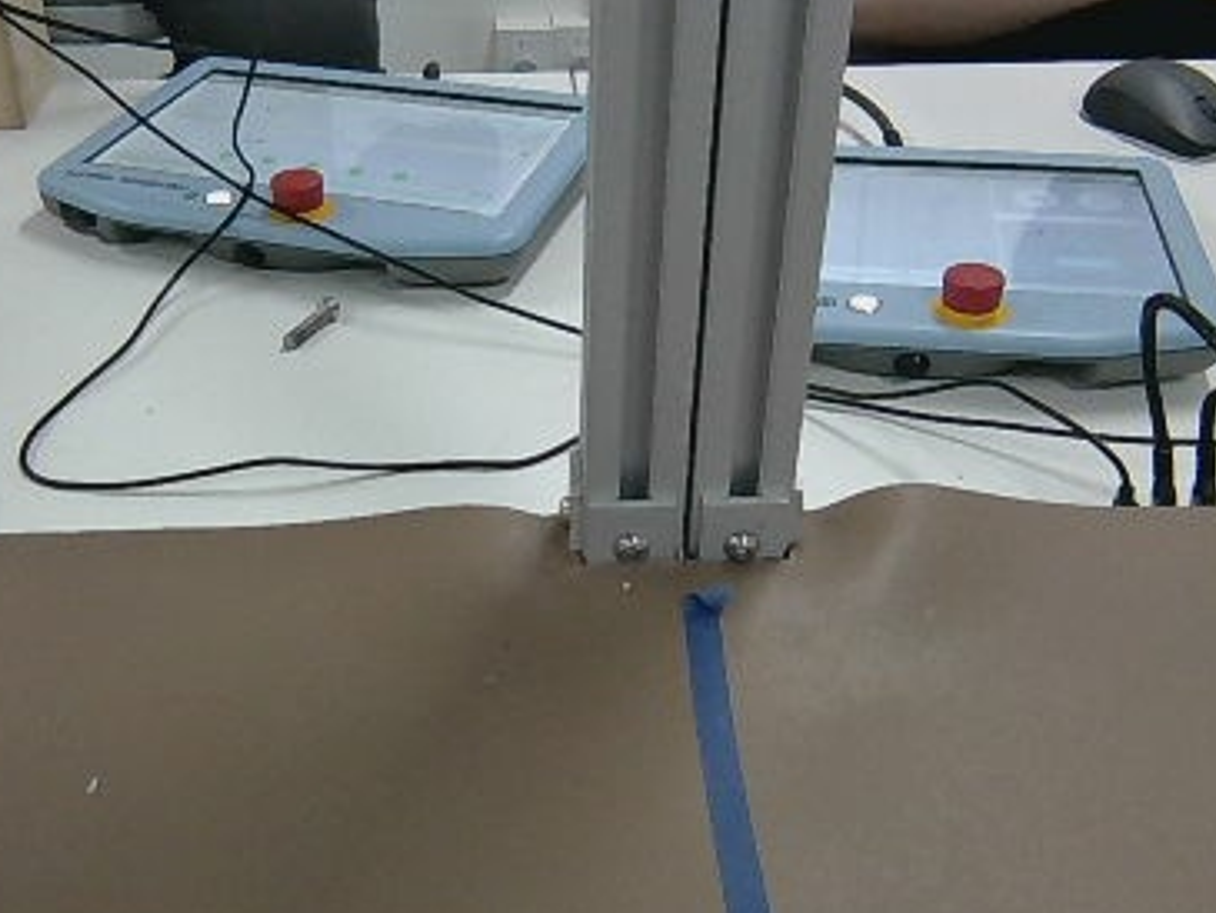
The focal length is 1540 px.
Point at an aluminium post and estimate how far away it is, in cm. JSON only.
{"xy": [691, 104], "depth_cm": 38.0}
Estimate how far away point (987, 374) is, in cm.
75.6
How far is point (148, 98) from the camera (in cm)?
99.6
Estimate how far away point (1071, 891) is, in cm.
36.2
